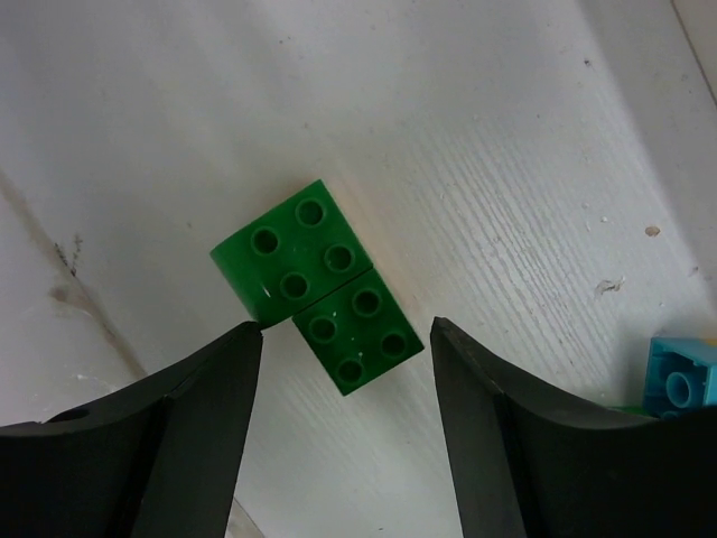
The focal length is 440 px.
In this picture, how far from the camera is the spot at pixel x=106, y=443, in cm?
6.0 cm.

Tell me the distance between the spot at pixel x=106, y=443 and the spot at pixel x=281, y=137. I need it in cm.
13.1 cm.

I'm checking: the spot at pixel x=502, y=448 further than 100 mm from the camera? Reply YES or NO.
NO.

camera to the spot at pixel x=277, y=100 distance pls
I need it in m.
0.166 m.

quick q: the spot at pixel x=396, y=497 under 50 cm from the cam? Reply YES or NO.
YES.

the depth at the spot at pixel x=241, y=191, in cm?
17.1 cm.

